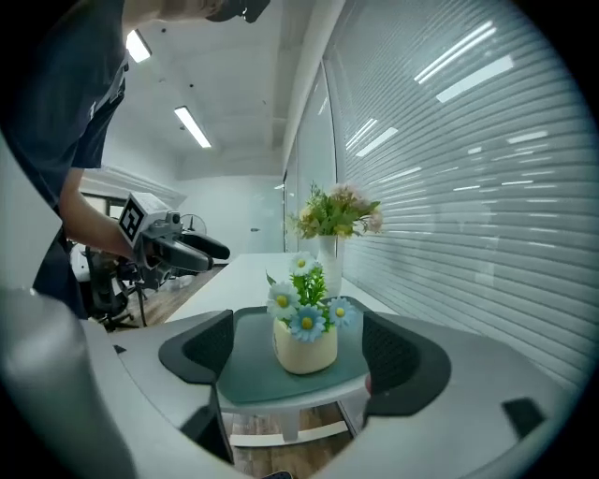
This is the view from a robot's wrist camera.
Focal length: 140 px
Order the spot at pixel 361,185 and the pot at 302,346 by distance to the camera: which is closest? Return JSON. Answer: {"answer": "pot at 302,346"}
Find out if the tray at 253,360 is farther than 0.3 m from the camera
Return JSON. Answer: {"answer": false}
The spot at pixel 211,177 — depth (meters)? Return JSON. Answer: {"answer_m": 2.47}
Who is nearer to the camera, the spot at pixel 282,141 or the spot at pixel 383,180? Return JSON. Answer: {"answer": "spot at pixel 383,180"}
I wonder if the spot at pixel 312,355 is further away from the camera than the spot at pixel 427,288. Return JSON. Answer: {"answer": false}
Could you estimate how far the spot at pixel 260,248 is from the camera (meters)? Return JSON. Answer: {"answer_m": 2.93}
